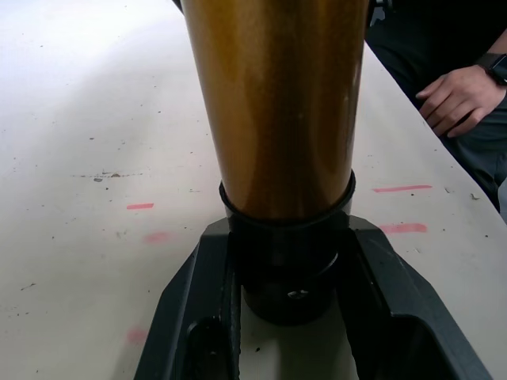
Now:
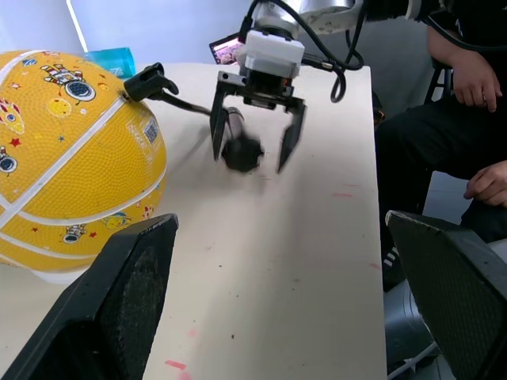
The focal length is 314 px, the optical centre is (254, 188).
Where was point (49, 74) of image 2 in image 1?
out of view
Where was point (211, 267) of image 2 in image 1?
out of view
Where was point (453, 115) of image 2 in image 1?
[405, 30]
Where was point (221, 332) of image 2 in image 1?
out of view
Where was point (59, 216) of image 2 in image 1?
out of view
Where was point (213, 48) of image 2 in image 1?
out of view
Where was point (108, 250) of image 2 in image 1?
on the gripper
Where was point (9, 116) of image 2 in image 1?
out of view
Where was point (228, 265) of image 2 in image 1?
out of view
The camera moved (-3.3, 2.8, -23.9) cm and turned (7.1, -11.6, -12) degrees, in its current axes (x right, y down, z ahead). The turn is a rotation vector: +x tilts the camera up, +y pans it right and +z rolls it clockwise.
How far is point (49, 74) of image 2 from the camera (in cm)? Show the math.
Same point in image 1: out of view, so can't triangulate
Estimated depth ≈ 20.7 cm
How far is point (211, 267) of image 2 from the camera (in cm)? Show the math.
Same point in image 1: out of view, so can't triangulate
Estimated depth ≈ 26.3 cm
